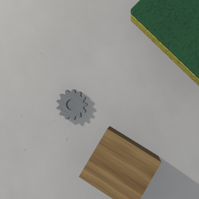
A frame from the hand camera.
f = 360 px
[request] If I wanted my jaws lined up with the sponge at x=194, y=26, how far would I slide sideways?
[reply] Right: 7.9 centimeters.
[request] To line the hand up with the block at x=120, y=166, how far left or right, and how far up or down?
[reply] Right: 2.2 centimeters, down: 10.1 centimeters.
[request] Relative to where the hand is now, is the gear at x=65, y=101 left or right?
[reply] Left.
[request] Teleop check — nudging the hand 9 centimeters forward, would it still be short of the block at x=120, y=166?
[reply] Yes.
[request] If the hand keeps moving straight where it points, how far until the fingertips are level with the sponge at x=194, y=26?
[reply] 17.2 centimeters.
